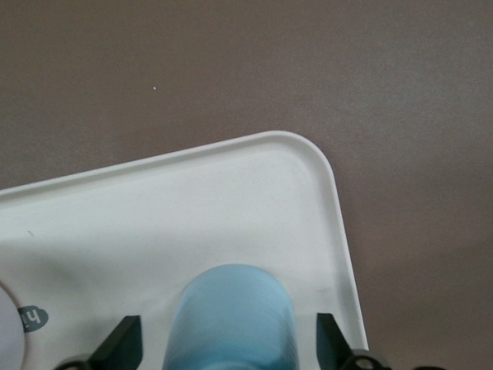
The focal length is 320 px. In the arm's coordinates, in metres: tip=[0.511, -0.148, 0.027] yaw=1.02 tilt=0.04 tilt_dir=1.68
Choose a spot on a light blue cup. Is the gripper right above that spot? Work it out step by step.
Light blue cup: pixel (232, 346)
Spot straight below the gripper: (230, 322)
Gap right in the picture ≈ 0.003 m
Gap up in the picture ≈ 0.010 m (measured in the arm's xy plane; from this camera angle, the point appears below the landing spot)
Picture right, in the arm's axes = (cos(yaw), sin(yaw)) = (cos(1.02), sin(1.02)) = (0.523, 0.852)
Picture up, in the arm's axes = (-sin(yaw), cos(yaw)) = (-0.852, 0.523)
Move = gap right · picture right + gap up · picture up = 0.003 · (0.523, 0.852) + 0.010 · (-0.852, 0.523) = (-0.007, 0.008) m
New position = tip + move = (0.511, -0.148) + (-0.007, 0.008) = (0.504, -0.140) m
Length of the move = √((-0.007)² + 0.008²) = 0.011 m
Lined up (within 0.02 m)? 0.011 < 0.02, so yes
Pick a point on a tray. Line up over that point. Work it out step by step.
Tray: pixel (92, 248)
Spot straight below the gripper: (230, 322)
Gap right in the picture ≈ -0.084 m
Gap up in the picture ≈ 0.034 m
Picture right, in the arm's axes = (cos(yaw), sin(yaw)) = (cos(1.02), sin(1.02)) = (0.523, 0.852)
Picture up, in the arm's axes = (-sin(yaw), cos(yaw)) = (-0.852, 0.523)
Move = gap right · picture right + gap up · picture up = -0.084 · (0.523, 0.852) + 0.034 · (-0.852, 0.523) = (-0.073, -0.054) m
New position = tip + move = (0.511, -0.148) + (-0.073, -0.054) = (0.438, -0.202) m
Length of the move = √((-0.073)² + (-0.054)²) = 0.091 m
Lined up to begin with (within 0.02 m)? 0.091 ≥ 0.02, so no
